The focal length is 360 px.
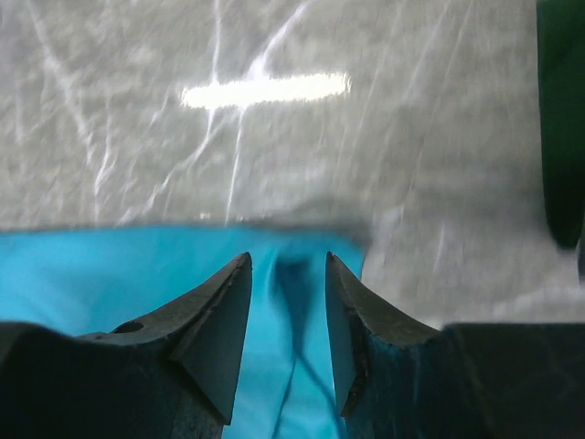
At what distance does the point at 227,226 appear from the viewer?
8.97 inches

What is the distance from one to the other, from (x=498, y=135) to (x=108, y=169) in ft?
0.79

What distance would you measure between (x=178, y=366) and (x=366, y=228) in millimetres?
146

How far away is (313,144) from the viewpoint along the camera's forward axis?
0.629 ft

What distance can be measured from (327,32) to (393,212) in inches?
3.73

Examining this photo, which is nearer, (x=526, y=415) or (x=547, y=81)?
(x=526, y=415)

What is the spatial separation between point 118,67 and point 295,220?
14.5cm

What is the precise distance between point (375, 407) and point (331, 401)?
202mm

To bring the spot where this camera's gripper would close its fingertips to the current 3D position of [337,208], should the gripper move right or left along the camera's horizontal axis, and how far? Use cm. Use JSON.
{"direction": "right", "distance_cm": 2.6}

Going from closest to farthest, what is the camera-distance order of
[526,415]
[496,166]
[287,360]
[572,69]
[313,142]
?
[526,415] < [572,69] < [496,166] < [313,142] < [287,360]

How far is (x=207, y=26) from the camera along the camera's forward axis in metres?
0.19

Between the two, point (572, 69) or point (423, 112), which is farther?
point (423, 112)

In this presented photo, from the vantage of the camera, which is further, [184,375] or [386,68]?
[386,68]

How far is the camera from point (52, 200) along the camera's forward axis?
0.918 ft

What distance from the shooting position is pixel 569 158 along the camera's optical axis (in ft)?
0.48

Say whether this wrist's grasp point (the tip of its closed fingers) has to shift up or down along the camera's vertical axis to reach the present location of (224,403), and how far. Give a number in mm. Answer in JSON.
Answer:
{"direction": "down", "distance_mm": 34}

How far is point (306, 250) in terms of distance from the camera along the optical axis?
0.686 ft

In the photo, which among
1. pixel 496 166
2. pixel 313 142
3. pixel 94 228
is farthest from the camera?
pixel 94 228

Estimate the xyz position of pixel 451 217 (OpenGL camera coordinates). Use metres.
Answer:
(0.075, 0.000, -0.178)

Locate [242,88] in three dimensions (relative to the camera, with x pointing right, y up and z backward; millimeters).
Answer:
(-31, 71, -196)

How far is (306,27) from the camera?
174mm

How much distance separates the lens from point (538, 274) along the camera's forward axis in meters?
0.17

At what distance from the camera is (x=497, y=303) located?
18.3cm

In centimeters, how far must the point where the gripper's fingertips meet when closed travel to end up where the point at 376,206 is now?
6.6

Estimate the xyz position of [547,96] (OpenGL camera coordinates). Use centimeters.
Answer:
(10.1, 4.9, -14.4)

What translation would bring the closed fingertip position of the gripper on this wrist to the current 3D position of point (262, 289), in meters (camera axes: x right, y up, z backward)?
(-0.018, -0.026, -0.073)

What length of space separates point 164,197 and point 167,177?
0.01m
